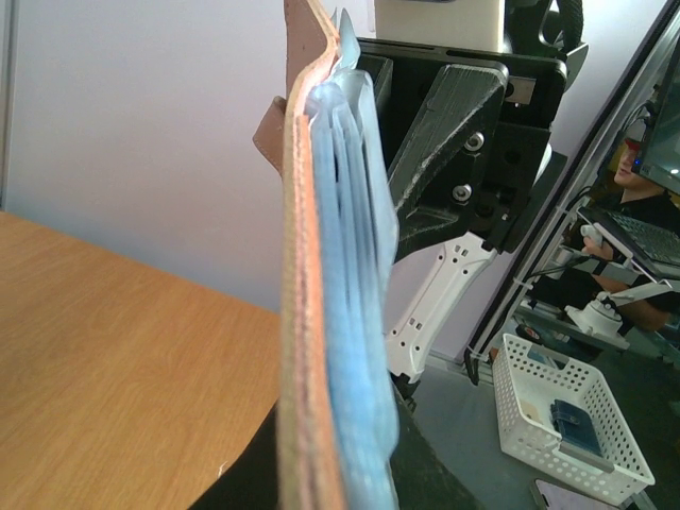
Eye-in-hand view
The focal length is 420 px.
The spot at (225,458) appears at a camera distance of 0.50 m.
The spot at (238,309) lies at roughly 0.78 m from the camera.
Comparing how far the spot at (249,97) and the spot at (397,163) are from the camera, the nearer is the spot at (397,163).
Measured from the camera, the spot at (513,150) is 0.16 m away.
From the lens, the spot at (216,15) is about 0.67 m away.
